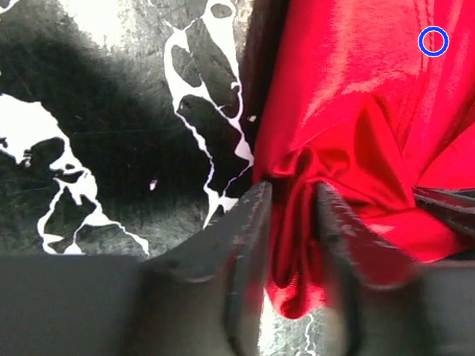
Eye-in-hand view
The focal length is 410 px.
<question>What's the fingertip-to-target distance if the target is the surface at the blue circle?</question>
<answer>The surface at the blue circle lies roughly 3.8 in from the fingertips.</answer>
